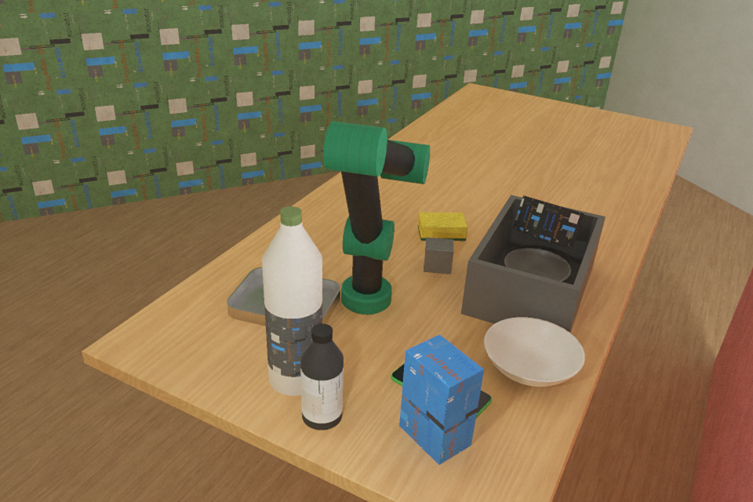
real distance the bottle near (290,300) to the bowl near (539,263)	64.1 cm
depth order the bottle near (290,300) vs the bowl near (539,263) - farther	the bowl
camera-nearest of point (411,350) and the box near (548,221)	point (411,350)
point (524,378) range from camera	106.4 cm
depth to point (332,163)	99.6 cm
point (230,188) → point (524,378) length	279.4 cm
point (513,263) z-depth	139.8 cm
